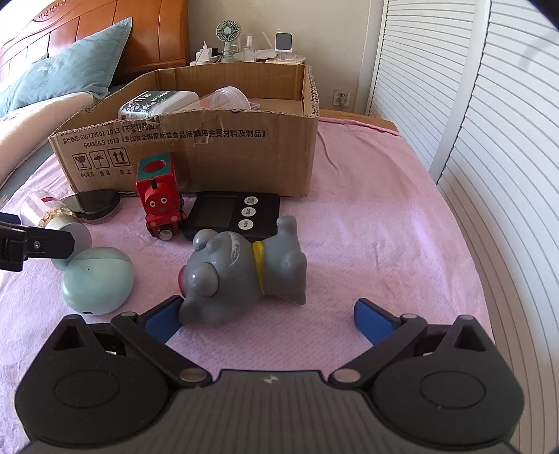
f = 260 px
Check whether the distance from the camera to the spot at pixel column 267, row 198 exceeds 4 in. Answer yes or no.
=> yes
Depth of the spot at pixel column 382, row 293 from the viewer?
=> 0.159 m
